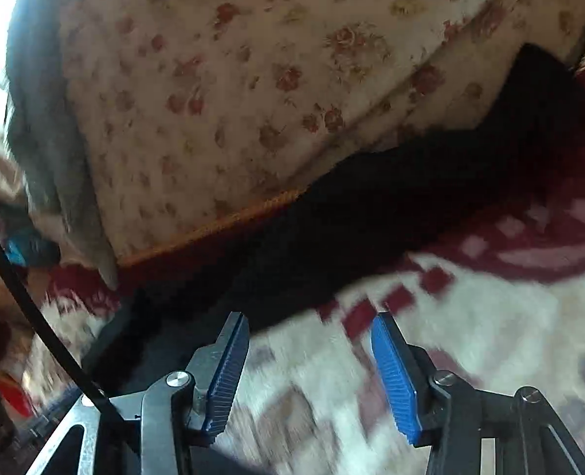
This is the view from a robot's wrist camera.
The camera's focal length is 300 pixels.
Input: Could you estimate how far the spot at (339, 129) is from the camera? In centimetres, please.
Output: ~23.5 cm
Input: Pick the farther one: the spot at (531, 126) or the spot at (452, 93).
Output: The spot at (452, 93)
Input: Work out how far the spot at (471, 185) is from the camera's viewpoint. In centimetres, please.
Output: ~16.4 cm
